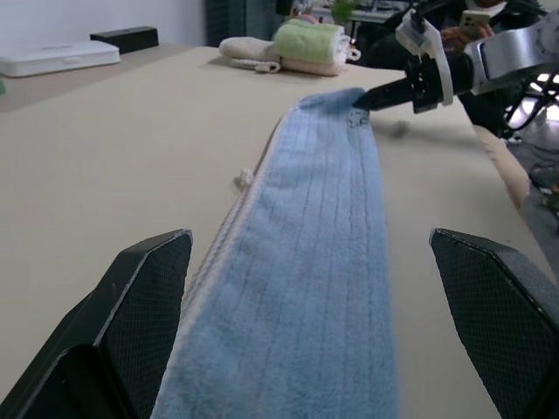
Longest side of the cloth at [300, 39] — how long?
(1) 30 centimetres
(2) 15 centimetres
2
